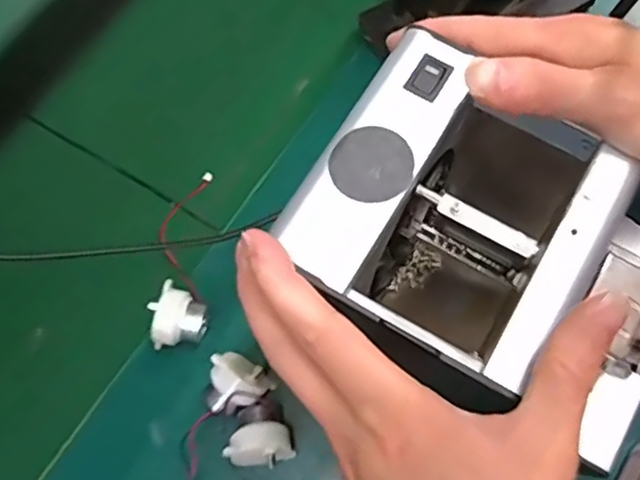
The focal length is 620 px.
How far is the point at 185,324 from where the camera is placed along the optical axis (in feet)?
1.221

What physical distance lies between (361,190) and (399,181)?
16 millimetres

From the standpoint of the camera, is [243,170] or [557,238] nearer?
[557,238]

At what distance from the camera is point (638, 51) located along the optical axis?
22.9 centimetres

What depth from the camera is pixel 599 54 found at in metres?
0.237

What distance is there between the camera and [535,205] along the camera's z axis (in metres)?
0.313

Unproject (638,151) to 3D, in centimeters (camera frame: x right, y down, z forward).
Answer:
(13.3, -3.8, 23.9)

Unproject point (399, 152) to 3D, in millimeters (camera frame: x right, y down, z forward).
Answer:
(34, -37, 256)

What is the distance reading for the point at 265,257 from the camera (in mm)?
237

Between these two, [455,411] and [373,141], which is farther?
[373,141]

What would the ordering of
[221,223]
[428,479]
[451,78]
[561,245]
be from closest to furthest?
1. [428,479]
2. [561,245]
3. [451,78]
4. [221,223]

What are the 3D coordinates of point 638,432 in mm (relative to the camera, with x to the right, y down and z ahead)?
(192, 116, 343)

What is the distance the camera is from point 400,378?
0.221m

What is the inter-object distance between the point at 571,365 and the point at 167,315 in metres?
0.245

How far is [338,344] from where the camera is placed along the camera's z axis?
225mm

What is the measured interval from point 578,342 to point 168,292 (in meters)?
0.253

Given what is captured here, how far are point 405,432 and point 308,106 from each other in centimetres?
29.1

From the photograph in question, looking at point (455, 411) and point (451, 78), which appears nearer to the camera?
point (455, 411)

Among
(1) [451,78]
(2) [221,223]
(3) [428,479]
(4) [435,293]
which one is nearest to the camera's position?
(3) [428,479]

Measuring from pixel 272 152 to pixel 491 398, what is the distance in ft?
0.902

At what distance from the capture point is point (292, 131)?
0.449 metres

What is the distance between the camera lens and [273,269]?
0.236 metres

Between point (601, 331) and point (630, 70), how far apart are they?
10.7 centimetres
